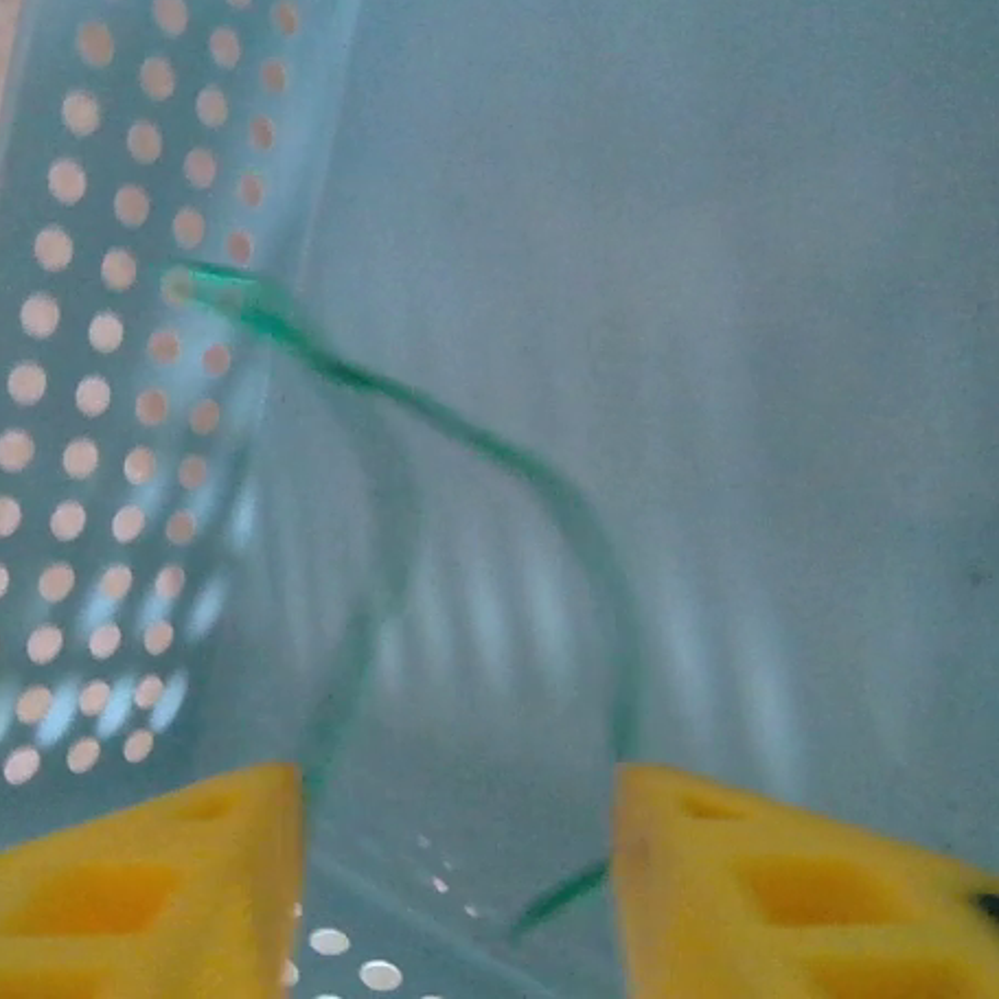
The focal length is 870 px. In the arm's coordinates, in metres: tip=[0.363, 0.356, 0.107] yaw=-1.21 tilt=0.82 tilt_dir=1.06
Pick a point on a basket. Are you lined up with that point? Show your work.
Basket: at (765, 233)
Going straight down, the gripper lands at: (717, 718)
Error right in the image ≈ 0.015 m
Error up in the image ≈ 0.095 m
Image right, in the arm's axes = (cos(yaw), sin(yaw)) = (cos(-1.21), sin(-1.21)) = (0.353, -0.936)
Image up, in the arm's axes = (-sin(yaw), cos(yaw)) = (0.936, 0.353)
Move = error right × image right + error up × image up = 0.015 × (0.353, -0.936) + 0.095 × (0.936, 0.353) = (0.094, 0.019) m
Target = tip + move = (0.363, 0.356) + (0.094, 0.019) = (0.457, 0.375) m
Length of the move = √(0.094² + 0.019²) = 0.096 m
Lined up (within 0.02 m)? 0.096 ≥ 0.02, so no
